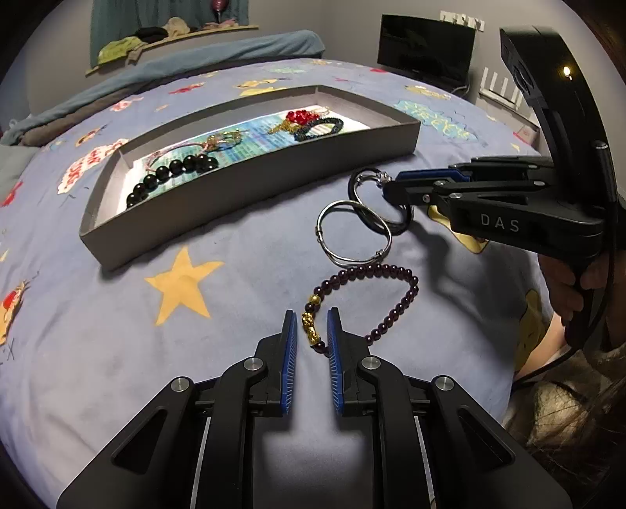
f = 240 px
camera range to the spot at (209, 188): 13.2 centimetres.
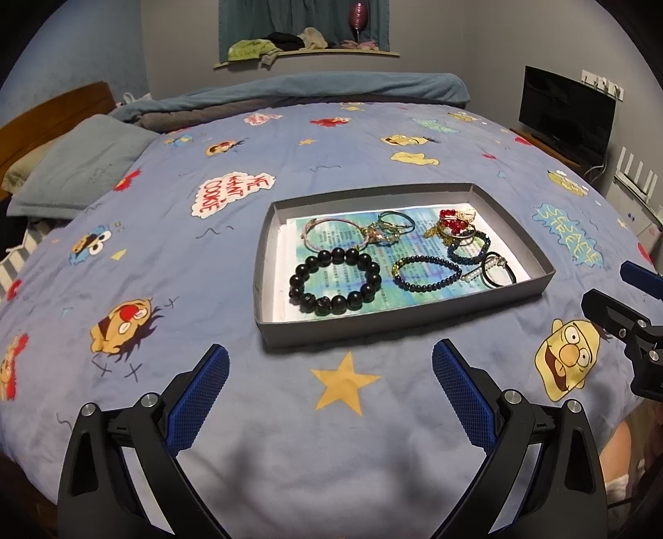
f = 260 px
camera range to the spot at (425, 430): 15.6 centimetres.
